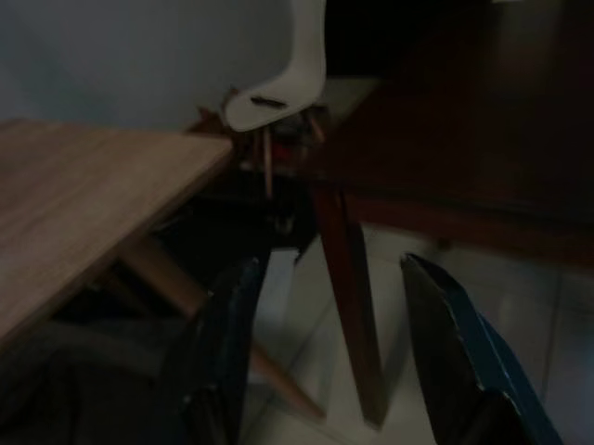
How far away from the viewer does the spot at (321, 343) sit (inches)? 39.0 inches.
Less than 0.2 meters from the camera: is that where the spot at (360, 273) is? No.
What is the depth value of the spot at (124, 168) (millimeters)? About 453 millimeters from the camera.
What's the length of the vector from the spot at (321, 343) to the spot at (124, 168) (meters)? Around 0.712 meters, point to point.
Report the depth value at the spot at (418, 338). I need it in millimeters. Roughly 97 millimeters.
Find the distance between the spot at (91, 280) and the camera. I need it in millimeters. 323 millimeters or so.
